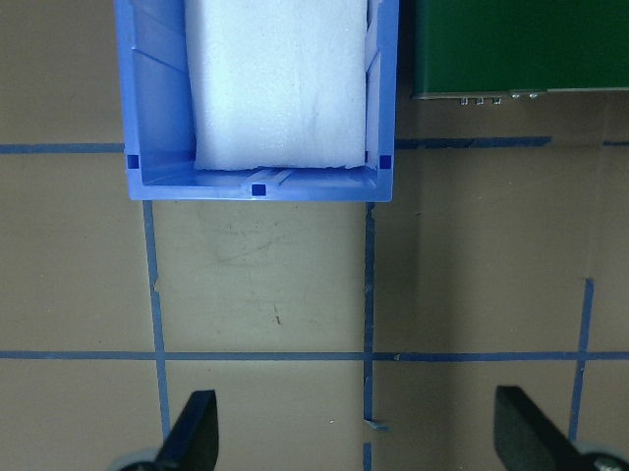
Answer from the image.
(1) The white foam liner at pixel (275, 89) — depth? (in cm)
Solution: 43.0 cm from the camera.
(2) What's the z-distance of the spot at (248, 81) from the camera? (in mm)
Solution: 430 mm from the camera.
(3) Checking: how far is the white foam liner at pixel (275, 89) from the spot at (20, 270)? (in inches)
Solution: Roughly 13.9 in.
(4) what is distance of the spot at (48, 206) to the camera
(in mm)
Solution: That's 495 mm.
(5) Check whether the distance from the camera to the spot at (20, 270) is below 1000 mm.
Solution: yes
